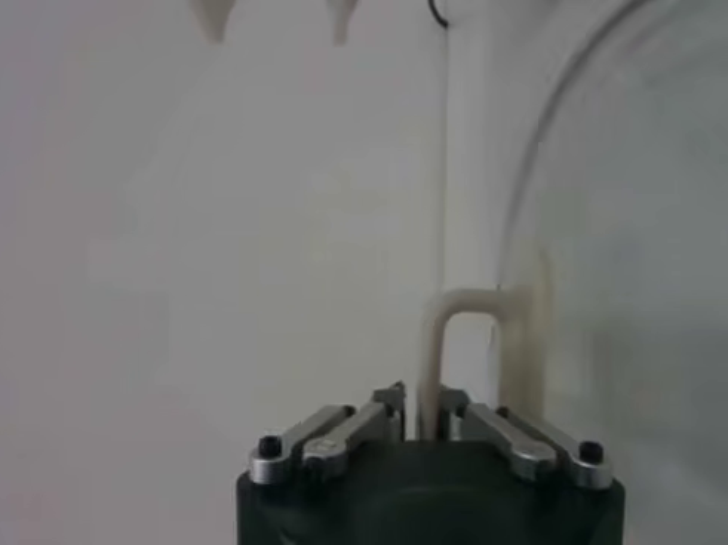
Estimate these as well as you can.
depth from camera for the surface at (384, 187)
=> 580 mm
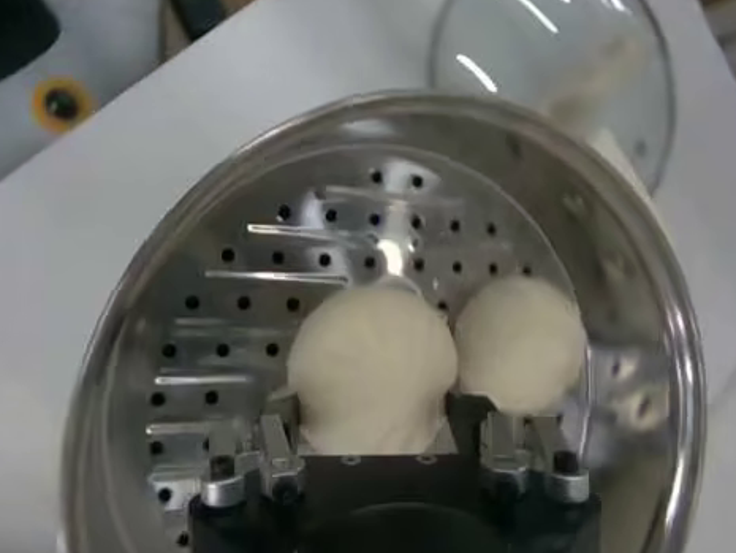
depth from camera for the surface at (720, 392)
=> 599 mm
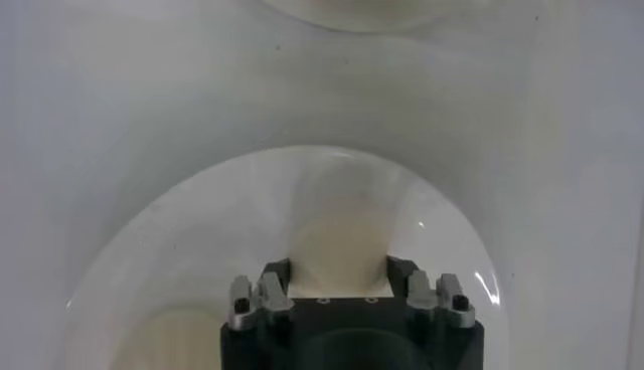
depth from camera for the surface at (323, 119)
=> 252 mm
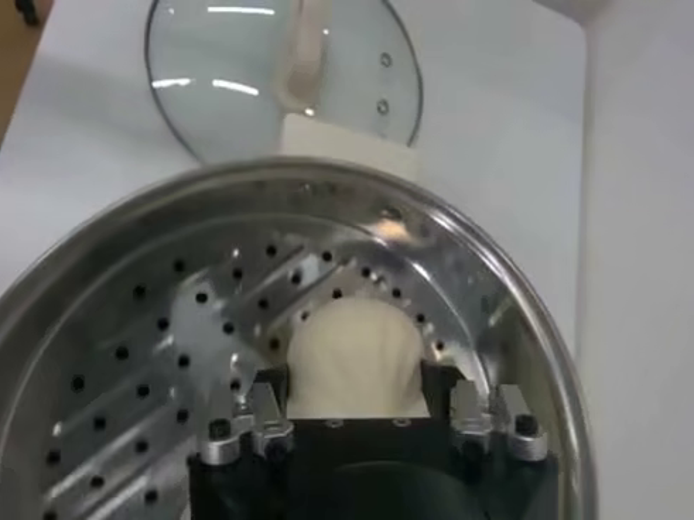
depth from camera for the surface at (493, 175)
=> 544 mm
